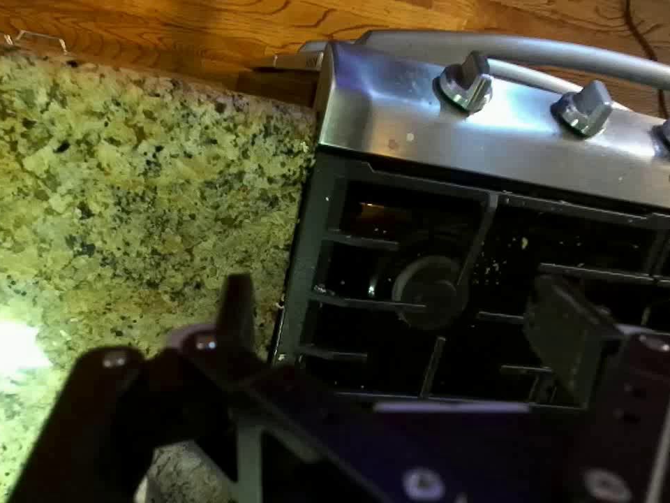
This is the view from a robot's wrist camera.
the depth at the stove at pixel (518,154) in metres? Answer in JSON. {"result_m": 0.481}
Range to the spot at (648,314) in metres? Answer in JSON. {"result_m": 0.601}
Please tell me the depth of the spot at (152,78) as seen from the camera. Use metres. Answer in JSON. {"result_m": 0.420}
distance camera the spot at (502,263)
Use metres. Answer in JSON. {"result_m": 0.549}
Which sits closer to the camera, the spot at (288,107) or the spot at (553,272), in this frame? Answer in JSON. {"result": "spot at (288,107)"}
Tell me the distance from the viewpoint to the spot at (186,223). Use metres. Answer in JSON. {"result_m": 0.461}
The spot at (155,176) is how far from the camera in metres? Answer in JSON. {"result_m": 0.442}
